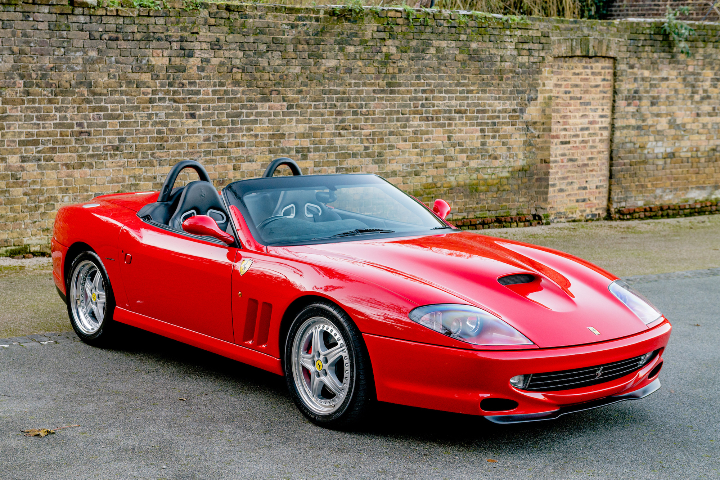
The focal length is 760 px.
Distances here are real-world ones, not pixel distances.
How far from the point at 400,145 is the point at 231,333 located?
710 centimetres

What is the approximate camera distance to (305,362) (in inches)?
155

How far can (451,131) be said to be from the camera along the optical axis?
448 inches

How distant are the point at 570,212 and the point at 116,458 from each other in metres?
10.3

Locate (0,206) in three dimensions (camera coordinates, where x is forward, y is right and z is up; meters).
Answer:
(8.76, -4.16, 0.39)

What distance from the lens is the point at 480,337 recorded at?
344 cm

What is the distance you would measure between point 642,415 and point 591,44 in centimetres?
937

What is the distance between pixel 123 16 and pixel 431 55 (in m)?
4.38

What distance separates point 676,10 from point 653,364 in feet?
36.1

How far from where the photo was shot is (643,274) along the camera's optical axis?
27.5 feet

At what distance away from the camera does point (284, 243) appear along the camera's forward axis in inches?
171

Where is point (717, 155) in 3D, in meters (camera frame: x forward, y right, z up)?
(13.67, 6.46, 1.53)

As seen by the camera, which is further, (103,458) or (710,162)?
(710,162)

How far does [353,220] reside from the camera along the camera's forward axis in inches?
190

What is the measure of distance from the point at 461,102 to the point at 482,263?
25.1ft

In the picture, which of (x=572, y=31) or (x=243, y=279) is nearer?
(x=243, y=279)

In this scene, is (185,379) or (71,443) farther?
(185,379)

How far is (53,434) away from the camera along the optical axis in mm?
3756

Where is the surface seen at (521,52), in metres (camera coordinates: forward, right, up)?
(11.74, 2.51, 2.91)

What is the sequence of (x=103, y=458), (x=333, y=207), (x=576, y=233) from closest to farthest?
(x=103, y=458), (x=333, y=207), (x=576, y=233)

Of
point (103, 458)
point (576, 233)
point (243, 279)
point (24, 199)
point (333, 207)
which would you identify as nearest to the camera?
point (103, 458)

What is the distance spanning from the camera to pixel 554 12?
51.4ft

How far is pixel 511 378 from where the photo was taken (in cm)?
340
